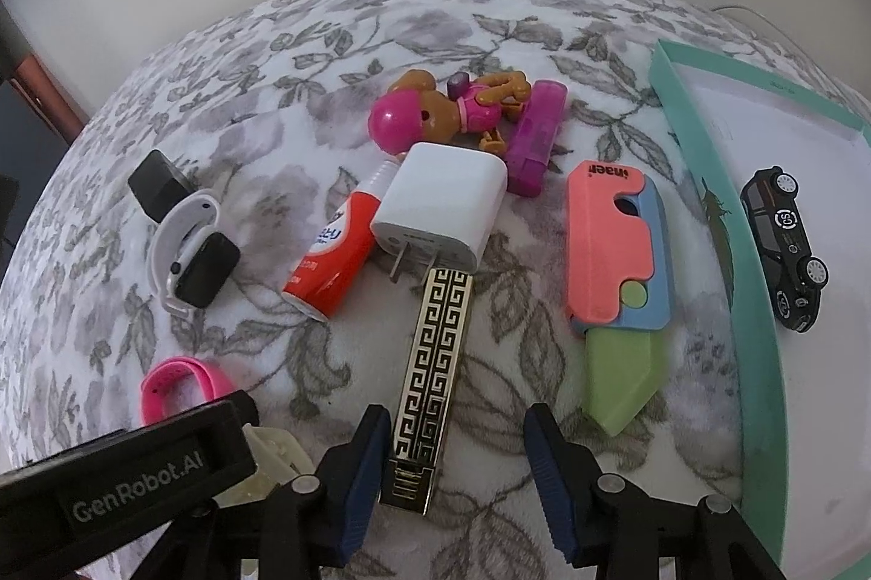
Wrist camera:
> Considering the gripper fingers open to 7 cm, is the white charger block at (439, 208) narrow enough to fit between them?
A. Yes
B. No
A.
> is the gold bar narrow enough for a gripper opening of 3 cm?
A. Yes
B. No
A.
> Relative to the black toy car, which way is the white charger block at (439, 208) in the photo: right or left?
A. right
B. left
B.
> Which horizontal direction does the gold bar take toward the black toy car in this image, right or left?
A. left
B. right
B.
